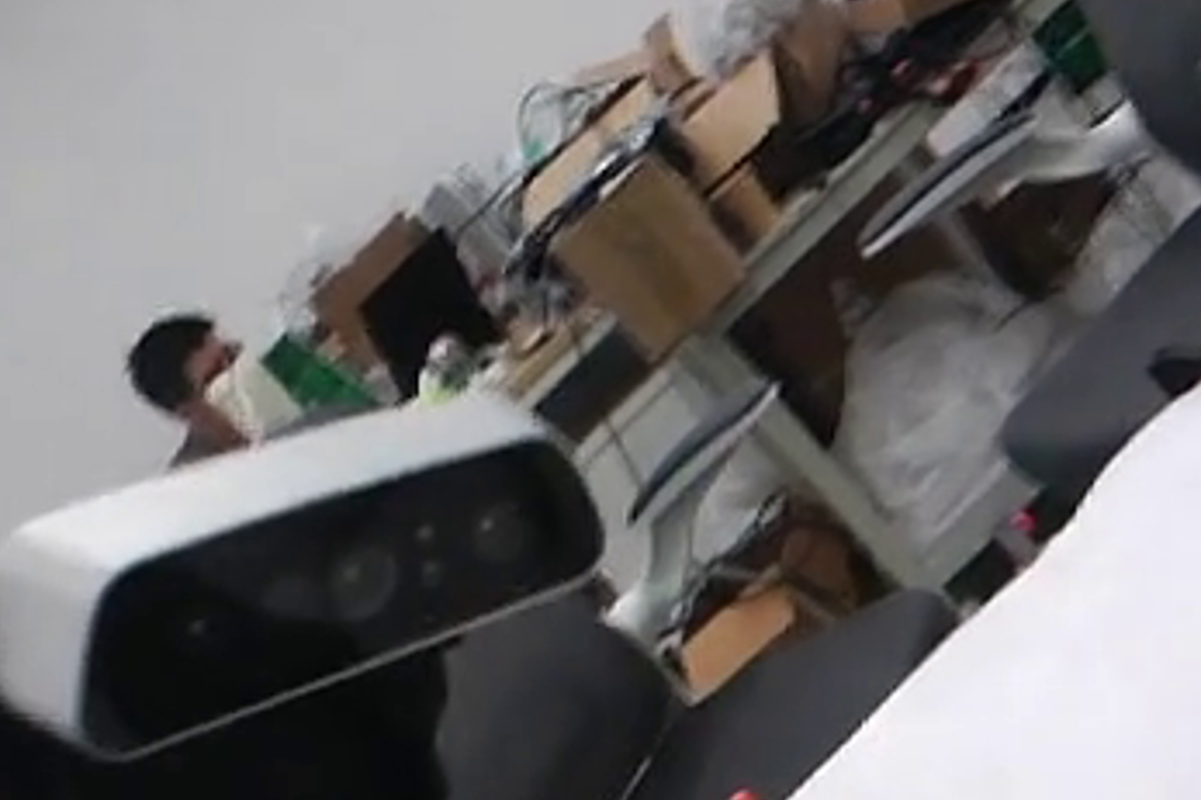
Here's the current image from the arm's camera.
Need depth of the cardboard box located at column 642, row 251 from the camera. Use meters. -> 2.39 m
Confirm or deny: the cardboard box located at column 642, row 251 is wider than 0.1 m. Yes or no? -> yes
